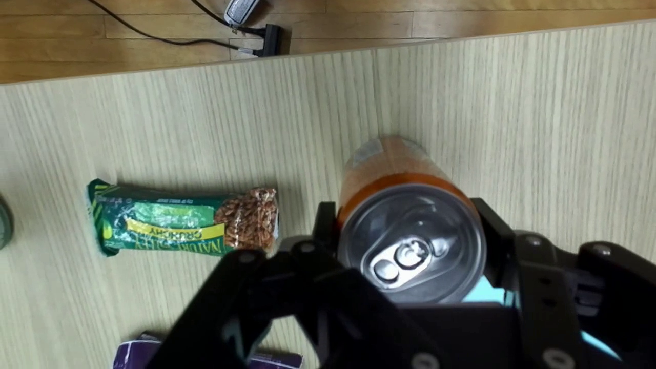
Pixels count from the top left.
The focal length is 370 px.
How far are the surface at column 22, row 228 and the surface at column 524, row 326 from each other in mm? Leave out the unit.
345
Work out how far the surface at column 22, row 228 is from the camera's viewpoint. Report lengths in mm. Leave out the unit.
286
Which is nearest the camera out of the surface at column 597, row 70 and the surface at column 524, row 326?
surface at column 524, row 326
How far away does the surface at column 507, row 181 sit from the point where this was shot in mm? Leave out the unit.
236
